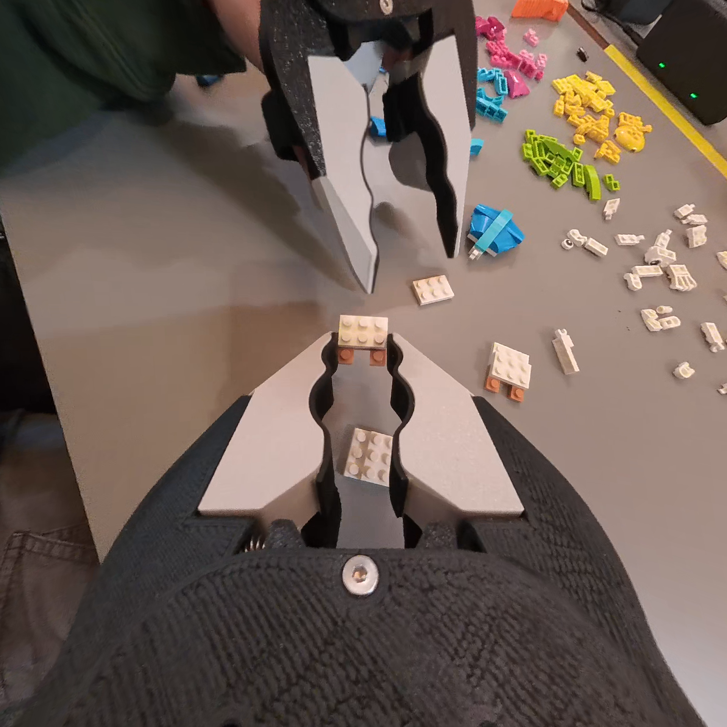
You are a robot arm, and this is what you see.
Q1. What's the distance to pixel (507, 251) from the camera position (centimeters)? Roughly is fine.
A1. 22 cm

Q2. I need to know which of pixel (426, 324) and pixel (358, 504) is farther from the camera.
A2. pixel (426, 324)

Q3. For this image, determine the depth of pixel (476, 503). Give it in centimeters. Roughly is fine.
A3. 6 cm

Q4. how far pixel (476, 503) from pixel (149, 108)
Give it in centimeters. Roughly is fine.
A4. 30 cm

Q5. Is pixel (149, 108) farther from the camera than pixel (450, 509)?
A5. yes

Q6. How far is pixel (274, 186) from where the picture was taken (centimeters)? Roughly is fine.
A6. 20 cm

